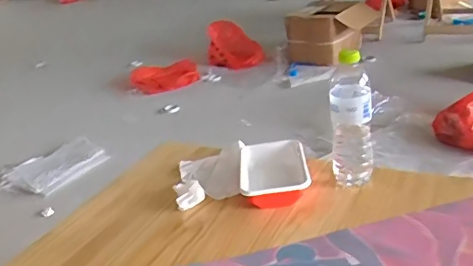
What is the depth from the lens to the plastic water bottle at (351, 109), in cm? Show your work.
Edges: (347, 49), (354, 186)
Actual size across the view ≈ 23.8 cm
Size in pixels = √((354 - 347)² + (186 - 49)²) = 137 px
Focal length ≈ 470 px
Distance from the camera = focal length · actual size / size in pixels = 470 · 23.8 / 137 = 81.6 cm
